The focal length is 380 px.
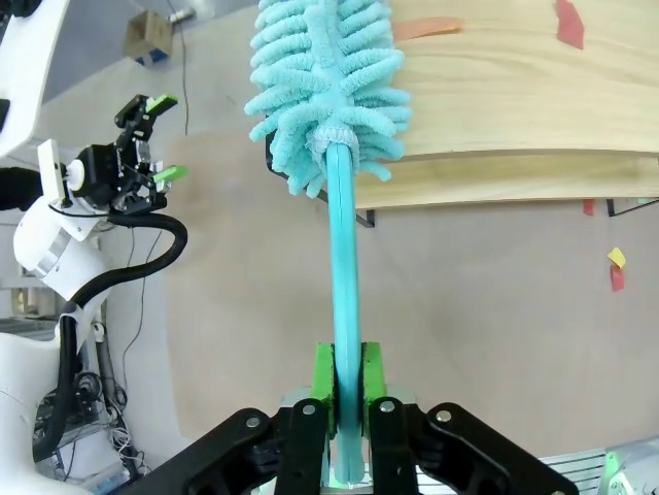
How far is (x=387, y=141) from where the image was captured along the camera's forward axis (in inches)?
5.84

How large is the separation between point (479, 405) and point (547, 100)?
457mm

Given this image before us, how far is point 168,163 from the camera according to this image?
70.3cm

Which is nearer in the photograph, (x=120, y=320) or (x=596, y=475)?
(x=596, y=475)

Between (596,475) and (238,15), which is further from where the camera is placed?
(238,15)

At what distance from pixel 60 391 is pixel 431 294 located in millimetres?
534

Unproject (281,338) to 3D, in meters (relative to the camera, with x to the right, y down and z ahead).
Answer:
(-0.061, 0.134, 0.613)

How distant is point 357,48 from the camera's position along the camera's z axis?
142 mm

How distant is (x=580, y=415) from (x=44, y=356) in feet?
2.493

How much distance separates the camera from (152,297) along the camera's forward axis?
1787 millimetres

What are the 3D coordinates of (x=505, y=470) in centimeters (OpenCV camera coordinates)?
(4.5, 5.1, 7.3)

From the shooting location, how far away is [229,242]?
0.649m

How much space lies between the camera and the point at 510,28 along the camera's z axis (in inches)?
7.52

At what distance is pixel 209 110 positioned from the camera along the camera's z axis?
1.631 metres

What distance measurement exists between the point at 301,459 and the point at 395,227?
0.492 m

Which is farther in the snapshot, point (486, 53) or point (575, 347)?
point (575, 347)

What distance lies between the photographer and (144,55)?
166.3 centimetres

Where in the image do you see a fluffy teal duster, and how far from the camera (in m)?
[324,92], 0.139 m
